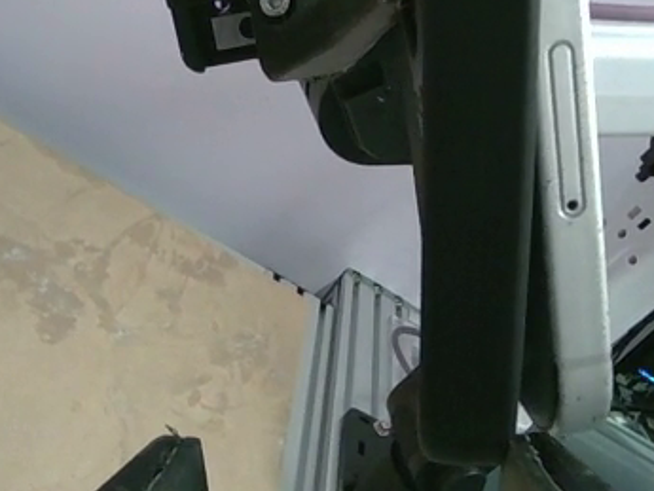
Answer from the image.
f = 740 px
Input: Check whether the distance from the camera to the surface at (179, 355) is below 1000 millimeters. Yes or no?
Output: Yes
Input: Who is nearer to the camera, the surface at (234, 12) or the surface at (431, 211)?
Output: surface at (431, 211)
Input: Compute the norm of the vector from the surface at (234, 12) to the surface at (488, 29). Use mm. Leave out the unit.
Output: 128
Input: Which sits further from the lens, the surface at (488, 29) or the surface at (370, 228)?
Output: surface at (370, 228)
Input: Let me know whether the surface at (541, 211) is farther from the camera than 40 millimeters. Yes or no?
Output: Yes
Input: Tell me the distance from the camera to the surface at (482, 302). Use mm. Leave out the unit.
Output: 85
